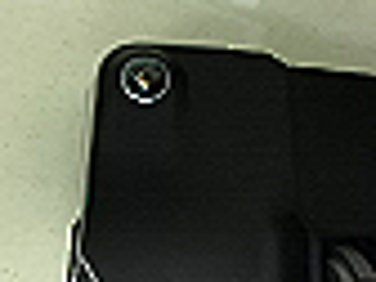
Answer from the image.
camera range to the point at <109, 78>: 46.4cm
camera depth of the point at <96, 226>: 42.3cm
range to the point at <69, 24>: 77.8cm
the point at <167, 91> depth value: 46.3cm
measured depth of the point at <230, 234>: 42.2cm
